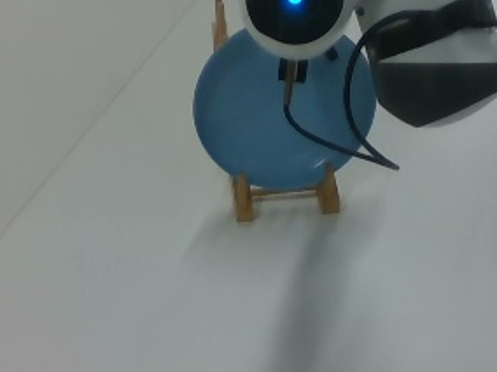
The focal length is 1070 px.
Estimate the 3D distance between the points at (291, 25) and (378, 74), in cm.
9.7
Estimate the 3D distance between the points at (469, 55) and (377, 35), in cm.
7.1
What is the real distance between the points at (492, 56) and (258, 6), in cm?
17.7
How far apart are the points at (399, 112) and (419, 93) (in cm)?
3.5
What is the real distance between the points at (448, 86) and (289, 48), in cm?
12.0
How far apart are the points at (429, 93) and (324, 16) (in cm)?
10.1
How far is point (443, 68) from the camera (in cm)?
78.2
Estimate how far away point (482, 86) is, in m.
0.785
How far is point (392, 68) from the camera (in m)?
0.802
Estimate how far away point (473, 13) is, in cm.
78.5
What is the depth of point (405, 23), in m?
0.785
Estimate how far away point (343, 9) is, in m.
0.758
